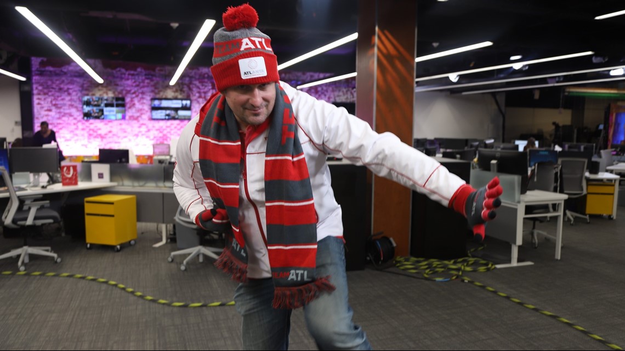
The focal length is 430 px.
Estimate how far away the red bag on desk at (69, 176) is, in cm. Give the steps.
Opposite edges: (69, 163), (69, 186)
Physical size: about 29.0 cm
Apparent size = 186 - 163 = 23 px
Depth = focal length * physical size / apparent size = 430 * 29.0 / 23 = 542.2 cm
